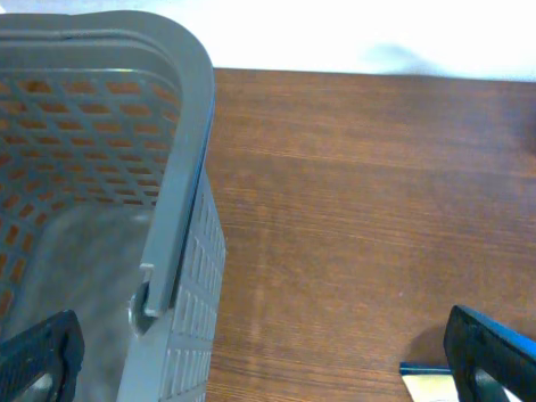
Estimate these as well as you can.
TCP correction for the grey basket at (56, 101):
Left: 18.1 cm, up: 0.8 cm
